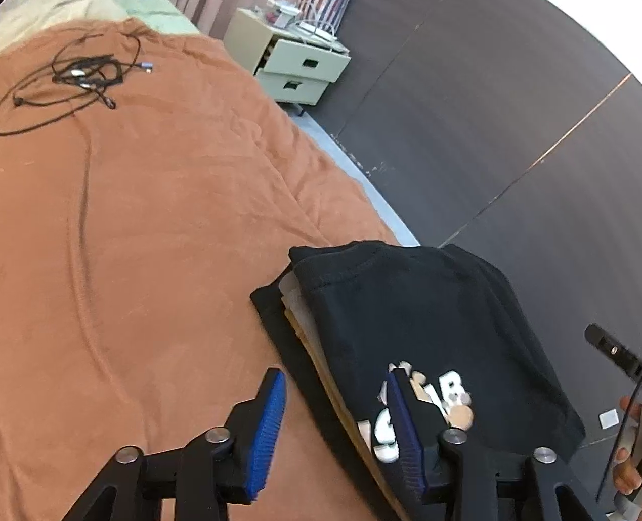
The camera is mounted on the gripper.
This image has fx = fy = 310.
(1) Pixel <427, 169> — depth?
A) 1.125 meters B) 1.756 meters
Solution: A
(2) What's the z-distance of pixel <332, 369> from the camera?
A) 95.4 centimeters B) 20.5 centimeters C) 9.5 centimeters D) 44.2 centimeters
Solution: B
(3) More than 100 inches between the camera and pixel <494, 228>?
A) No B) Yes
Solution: A
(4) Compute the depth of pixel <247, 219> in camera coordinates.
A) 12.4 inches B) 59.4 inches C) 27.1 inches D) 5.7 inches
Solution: A
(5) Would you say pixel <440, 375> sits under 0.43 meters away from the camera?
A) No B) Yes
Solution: B
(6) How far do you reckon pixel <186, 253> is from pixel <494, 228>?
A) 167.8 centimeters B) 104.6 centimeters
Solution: B
